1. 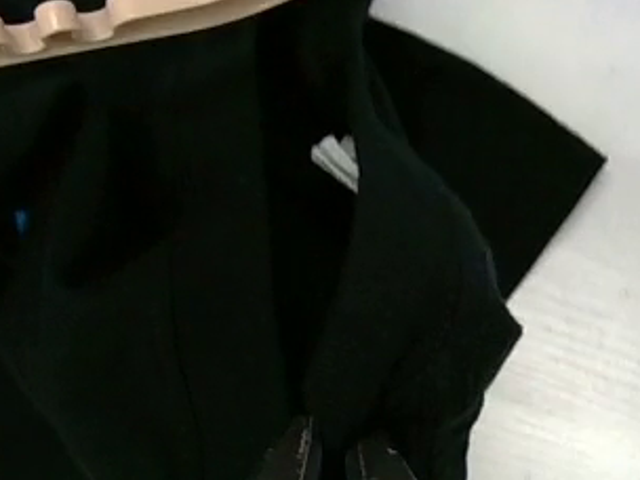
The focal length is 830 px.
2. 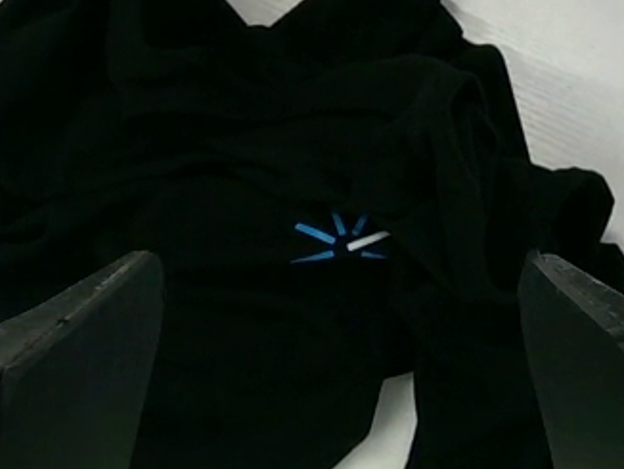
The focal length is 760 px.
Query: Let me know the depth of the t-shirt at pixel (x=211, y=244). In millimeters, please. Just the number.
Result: 355
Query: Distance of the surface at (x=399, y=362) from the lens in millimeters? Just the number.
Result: 360
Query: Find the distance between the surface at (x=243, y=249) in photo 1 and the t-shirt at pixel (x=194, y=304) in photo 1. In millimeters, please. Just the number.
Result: 20
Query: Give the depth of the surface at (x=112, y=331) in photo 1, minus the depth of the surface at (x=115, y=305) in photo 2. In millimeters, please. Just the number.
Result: 91
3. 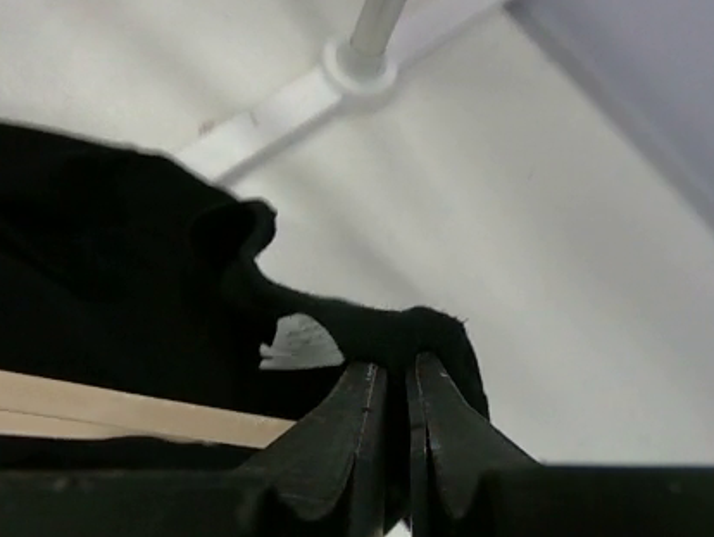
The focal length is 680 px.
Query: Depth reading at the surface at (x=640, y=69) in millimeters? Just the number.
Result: 537
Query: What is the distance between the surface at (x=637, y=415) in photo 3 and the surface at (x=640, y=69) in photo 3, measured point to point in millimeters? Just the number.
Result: 275
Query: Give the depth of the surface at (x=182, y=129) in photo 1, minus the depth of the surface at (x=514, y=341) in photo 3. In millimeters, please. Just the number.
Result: -253
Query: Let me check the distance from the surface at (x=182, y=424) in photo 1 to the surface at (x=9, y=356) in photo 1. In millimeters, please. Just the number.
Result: 58
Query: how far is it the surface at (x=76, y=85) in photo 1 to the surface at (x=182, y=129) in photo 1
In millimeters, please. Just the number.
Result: 35
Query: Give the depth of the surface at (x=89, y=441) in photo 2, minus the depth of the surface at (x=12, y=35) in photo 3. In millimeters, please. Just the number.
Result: -339
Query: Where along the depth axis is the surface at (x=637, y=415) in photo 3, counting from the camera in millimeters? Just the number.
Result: 503
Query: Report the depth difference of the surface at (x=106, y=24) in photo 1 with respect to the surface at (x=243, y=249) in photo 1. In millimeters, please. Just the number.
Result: -61
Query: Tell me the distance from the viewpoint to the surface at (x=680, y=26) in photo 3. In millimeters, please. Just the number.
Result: 488
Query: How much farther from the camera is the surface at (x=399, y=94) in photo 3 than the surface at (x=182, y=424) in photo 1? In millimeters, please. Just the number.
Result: 309
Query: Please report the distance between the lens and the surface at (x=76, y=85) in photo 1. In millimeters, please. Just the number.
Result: 245
